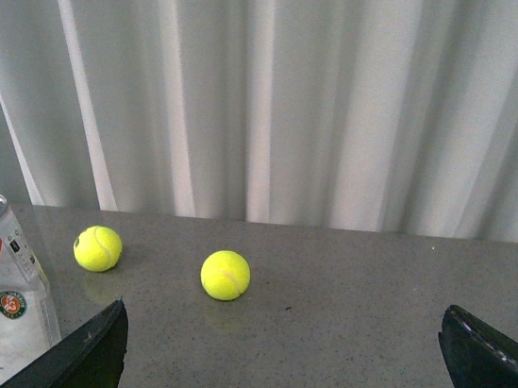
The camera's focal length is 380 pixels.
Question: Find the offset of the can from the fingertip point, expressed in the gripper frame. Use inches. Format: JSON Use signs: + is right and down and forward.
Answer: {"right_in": -7.7, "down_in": 5.1, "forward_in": 5.4}

